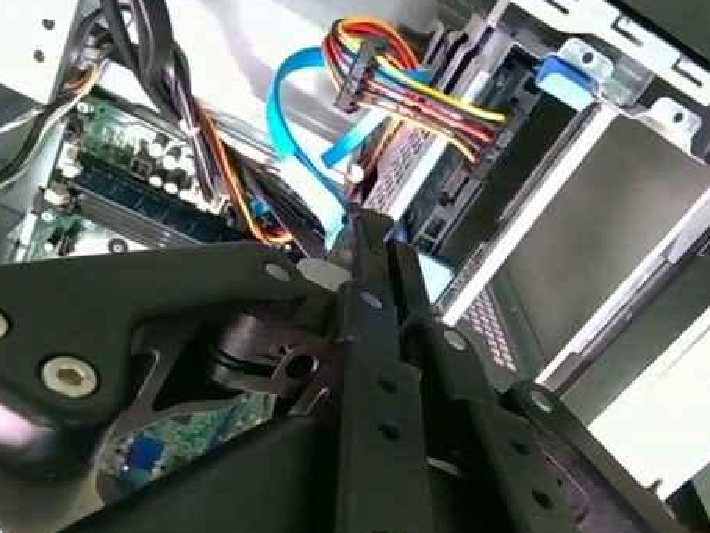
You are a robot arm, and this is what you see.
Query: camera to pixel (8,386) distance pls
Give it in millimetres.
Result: 63 mm.
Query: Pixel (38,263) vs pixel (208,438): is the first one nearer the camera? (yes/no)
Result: Yes.
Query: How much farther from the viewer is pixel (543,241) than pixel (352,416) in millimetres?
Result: 243 mm.
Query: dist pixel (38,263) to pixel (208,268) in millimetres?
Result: 27 mm.
